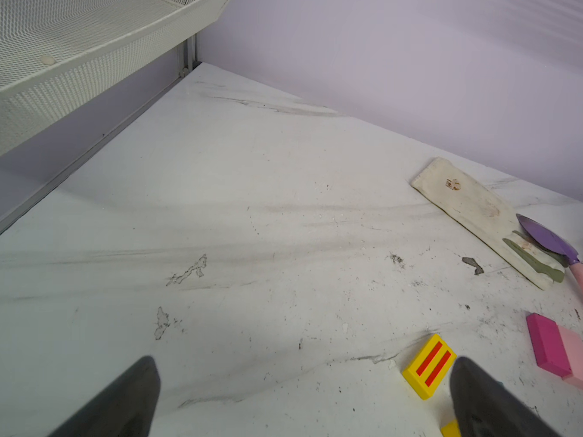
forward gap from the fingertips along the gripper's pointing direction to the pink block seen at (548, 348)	0.169 m.
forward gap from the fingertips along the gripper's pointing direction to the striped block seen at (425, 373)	0.122 m.
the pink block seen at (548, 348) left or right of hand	Right.
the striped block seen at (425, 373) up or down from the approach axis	Down.
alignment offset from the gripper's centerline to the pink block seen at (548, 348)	0.283 m to the right, 0.199 m down.
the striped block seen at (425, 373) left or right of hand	Right.
